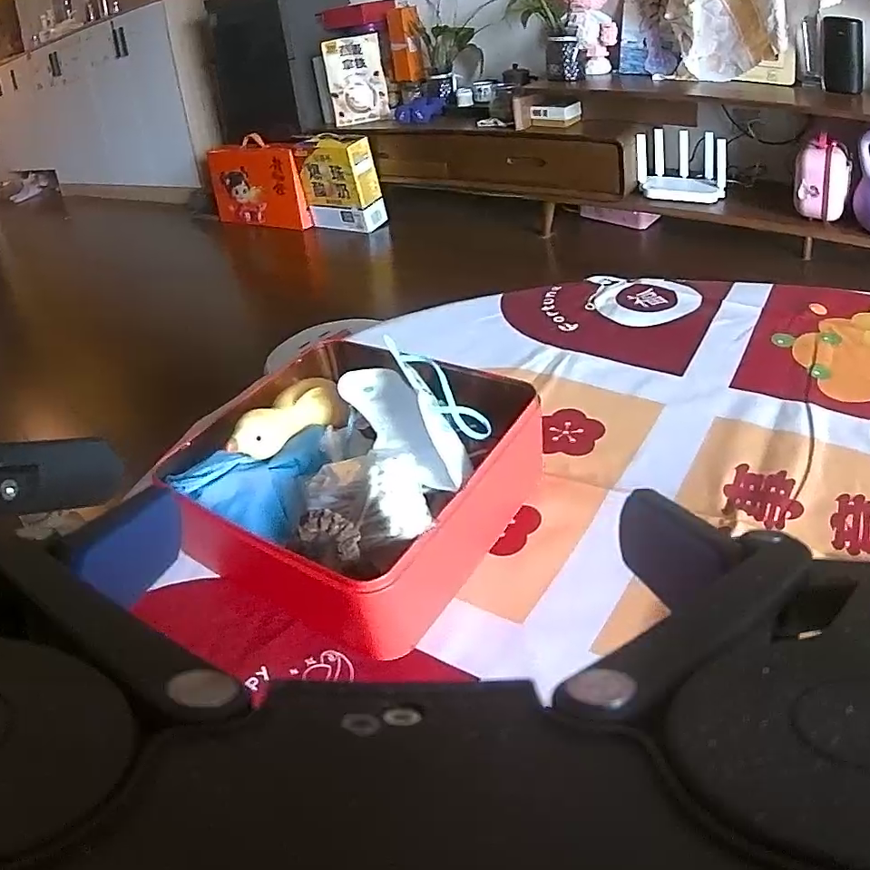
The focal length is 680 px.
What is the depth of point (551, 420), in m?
0.485
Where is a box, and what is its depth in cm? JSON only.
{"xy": [340, 174], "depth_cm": 222.0}
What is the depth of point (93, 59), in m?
3.017
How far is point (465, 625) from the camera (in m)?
0.337
